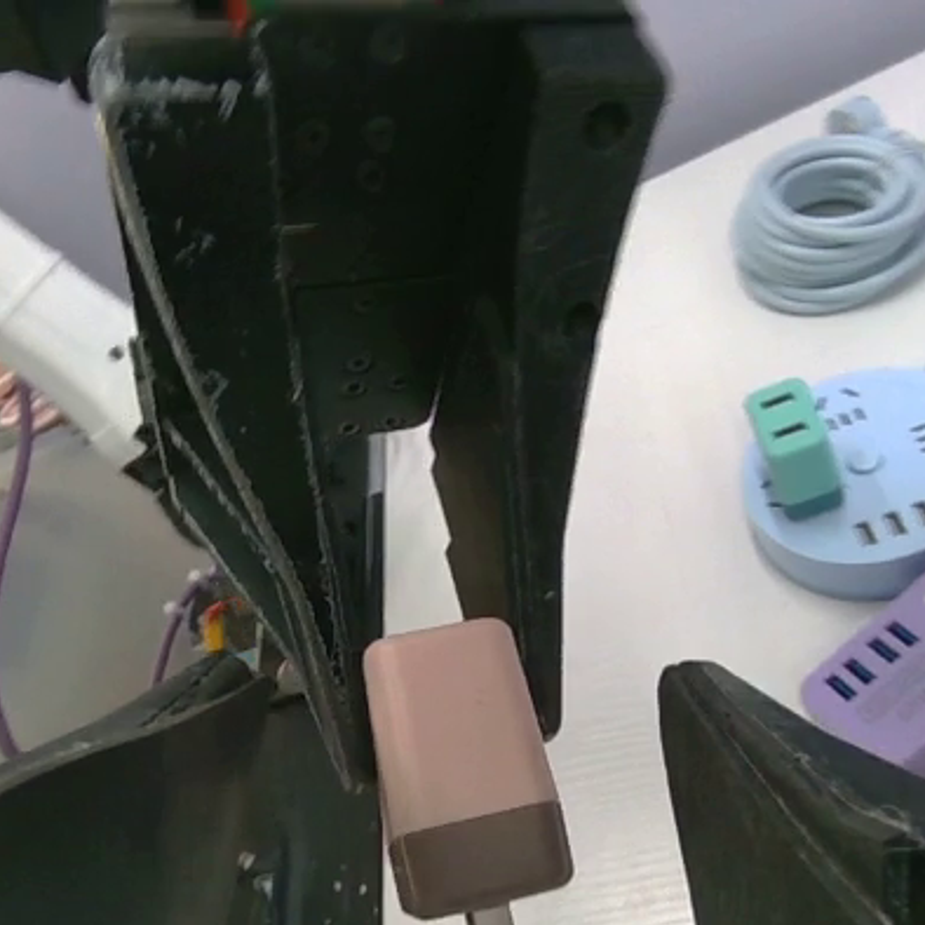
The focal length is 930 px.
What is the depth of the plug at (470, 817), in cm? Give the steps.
Actual span ≈ 2.7 cm
Opposite edges: (387, 834), (560, 800)
Span in the image = √((560 - 387)² + (834 - 800)²) = 176 px
Distance from the camera = focal length · actual span / span in the image = 930 · 2.7 / 176 = 14.3 cm
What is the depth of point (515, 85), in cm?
13.3
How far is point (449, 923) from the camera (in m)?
0.402
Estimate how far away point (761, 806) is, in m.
0.101
